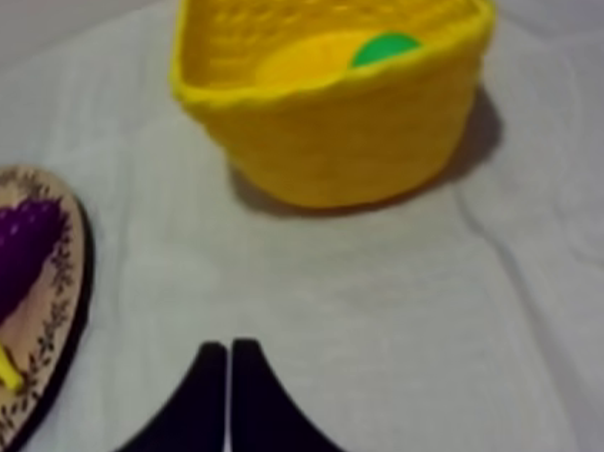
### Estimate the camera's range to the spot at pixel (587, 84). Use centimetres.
around 36.1cm

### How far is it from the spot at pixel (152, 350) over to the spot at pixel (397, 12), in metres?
around 0.312m

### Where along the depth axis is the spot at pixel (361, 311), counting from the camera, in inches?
around 11.5in

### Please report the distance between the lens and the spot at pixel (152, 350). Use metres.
around 0.304m

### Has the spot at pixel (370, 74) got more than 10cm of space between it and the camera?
yep

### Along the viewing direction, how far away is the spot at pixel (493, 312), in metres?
around 0.273m

